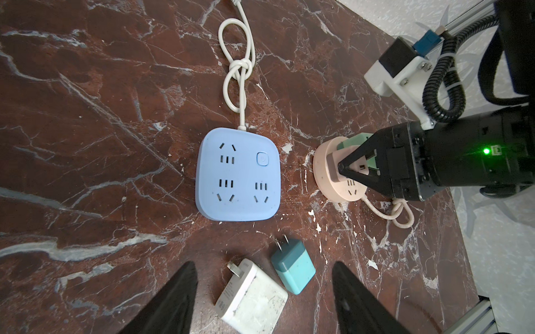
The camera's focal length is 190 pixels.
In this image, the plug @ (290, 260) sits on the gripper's right.
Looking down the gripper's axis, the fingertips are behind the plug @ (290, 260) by 91 mm.
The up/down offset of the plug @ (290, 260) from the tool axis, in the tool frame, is 106 mm down.
